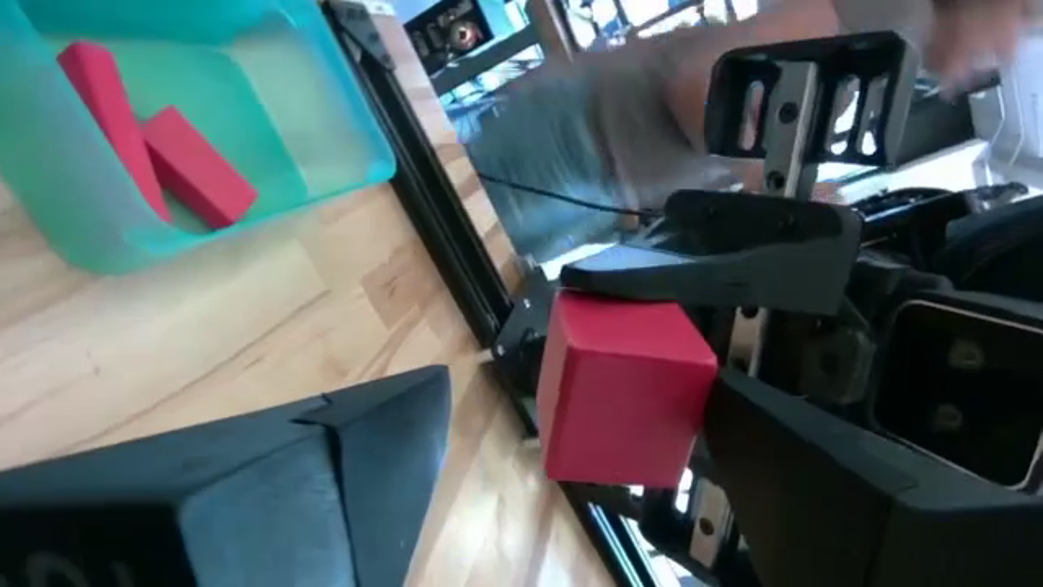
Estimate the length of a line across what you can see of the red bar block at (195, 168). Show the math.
True size ≈ 2.9 cm
Opposite edges: (173, 191), (214, 150)
Size in pixels = √((214 - 173)² + (191 - 150)²) = 58 px
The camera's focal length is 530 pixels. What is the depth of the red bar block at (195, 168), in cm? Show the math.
Depth = focal length · true size / size in pixels = 530 · 2.9 / 58 = 26.5 cm
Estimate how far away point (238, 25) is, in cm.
31.8
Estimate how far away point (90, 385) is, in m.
0.21
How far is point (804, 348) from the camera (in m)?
0.17
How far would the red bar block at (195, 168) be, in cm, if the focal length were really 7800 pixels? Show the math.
Depth = focal length · true size / size in pixels = 7800 · 2.9 / 58 = 390.0 cm
